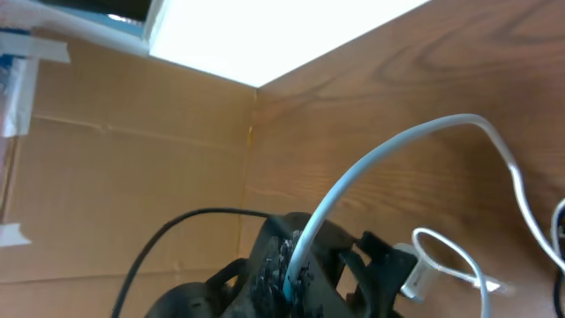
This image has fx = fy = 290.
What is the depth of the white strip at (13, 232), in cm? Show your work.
True size ≈ 4.7 cm
Edge pixels: (13, 224), (15, 245)
Size in the image = √((15 - 13)² + (245 - 224)²) = 21 px
Depth = focal length × true size / size in the image = 290 × 4.7 / 21 = 64.9 cm
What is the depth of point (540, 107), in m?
0.329
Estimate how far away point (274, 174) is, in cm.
81.9
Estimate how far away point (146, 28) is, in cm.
69.9
